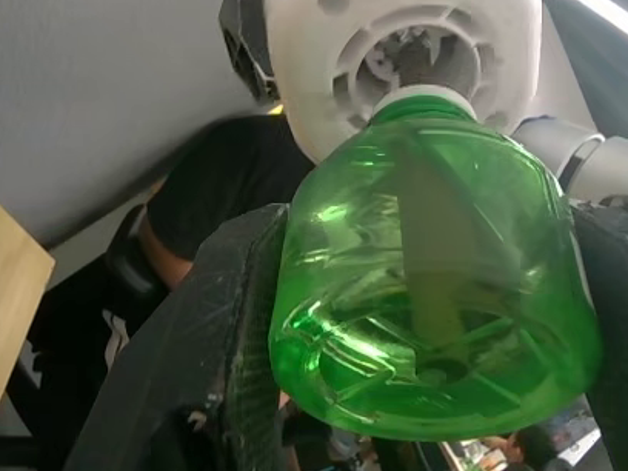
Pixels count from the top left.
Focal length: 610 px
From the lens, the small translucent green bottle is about 73 millimeters away.
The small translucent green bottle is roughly 39 millimeters across.
